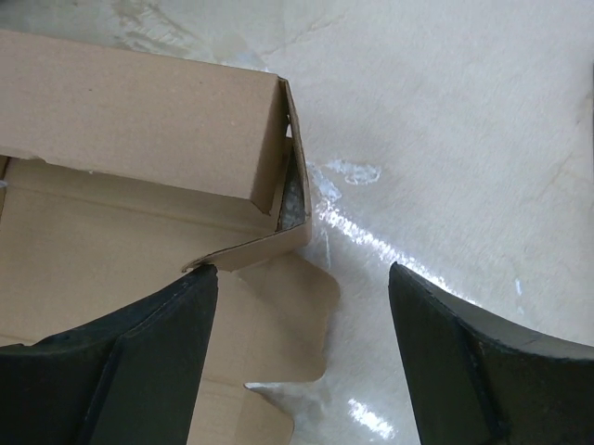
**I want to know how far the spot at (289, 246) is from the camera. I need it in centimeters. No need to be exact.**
20cm

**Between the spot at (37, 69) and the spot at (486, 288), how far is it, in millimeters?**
241mm

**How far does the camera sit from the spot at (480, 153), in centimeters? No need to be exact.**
22cm

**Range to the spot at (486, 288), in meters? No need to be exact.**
0.21m

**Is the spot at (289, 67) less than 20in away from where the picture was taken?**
yes

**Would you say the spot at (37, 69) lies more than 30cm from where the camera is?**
no

